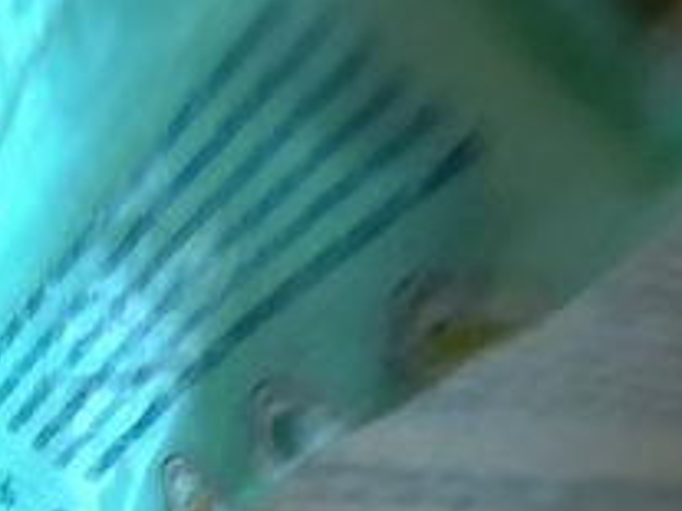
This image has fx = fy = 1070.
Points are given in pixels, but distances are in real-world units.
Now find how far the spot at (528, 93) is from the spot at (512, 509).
approximately 6.4 centimetres
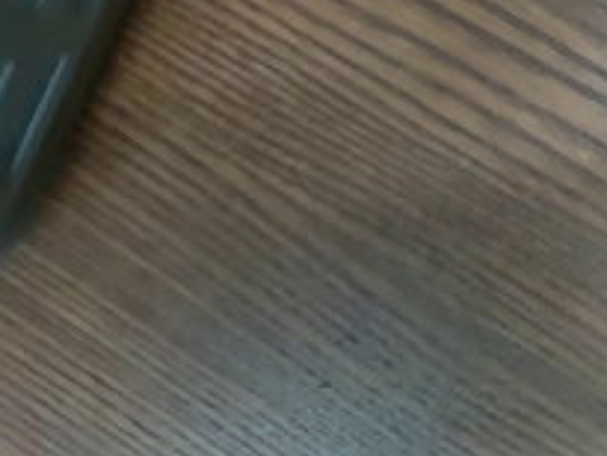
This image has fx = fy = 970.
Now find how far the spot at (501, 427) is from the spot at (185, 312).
approximately 8.2 centimetres
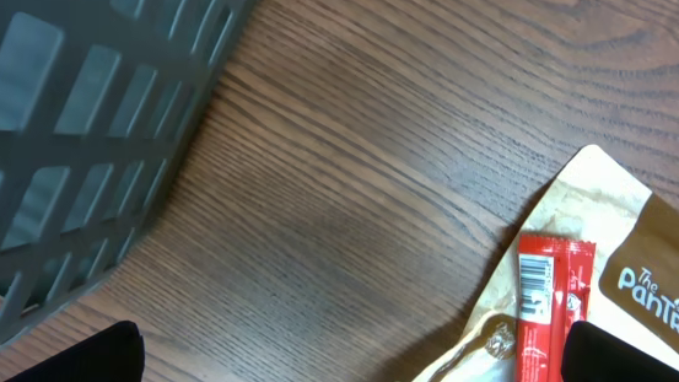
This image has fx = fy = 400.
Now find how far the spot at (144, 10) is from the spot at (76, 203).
approximately 7.2 centimetres
